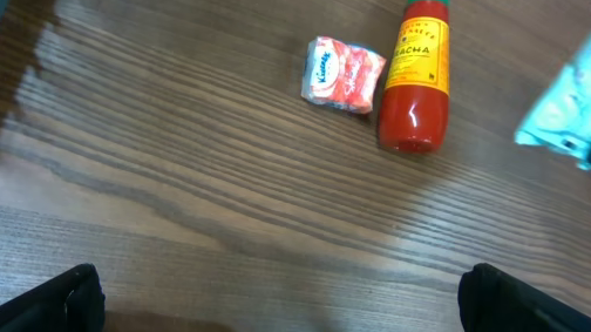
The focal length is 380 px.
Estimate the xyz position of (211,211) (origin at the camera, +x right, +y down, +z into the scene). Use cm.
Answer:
(-7.3, 3.9, 32.9)

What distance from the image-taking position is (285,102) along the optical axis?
347 mm

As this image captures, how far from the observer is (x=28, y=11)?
27.6cm

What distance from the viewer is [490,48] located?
0.428 metres

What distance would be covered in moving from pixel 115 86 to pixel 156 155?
0.064 m

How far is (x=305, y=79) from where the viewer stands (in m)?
0.342

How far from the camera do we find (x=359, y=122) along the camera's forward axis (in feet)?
1.226

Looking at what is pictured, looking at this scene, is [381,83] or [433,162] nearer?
[381,83]

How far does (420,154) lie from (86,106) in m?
0.315

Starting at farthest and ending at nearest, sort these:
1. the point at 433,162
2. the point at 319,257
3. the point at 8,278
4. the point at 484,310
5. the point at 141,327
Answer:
the point at 433,162, the point at 319,257, the point at 141,327, the point at 8,278, the point at 484,310

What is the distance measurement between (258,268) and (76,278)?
0.879 ft

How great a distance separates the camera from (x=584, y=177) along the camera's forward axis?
48.3 cm

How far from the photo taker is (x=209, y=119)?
325 millimetres

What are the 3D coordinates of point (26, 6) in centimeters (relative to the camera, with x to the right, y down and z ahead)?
(-20.4, -12.0, 27.5)

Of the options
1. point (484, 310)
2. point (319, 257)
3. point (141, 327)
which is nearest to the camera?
point (484, 310)

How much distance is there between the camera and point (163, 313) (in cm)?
31.9

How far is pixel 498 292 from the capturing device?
3.39 inches

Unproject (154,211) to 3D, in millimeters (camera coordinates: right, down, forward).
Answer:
(-117, 38, 313)

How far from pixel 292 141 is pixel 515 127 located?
0.274 metres

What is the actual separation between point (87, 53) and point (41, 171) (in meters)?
0.098

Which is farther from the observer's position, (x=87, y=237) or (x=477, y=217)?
(x=477, y=217)

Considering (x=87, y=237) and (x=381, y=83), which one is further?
(x=381, y=83)

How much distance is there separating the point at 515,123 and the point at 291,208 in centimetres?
28.8
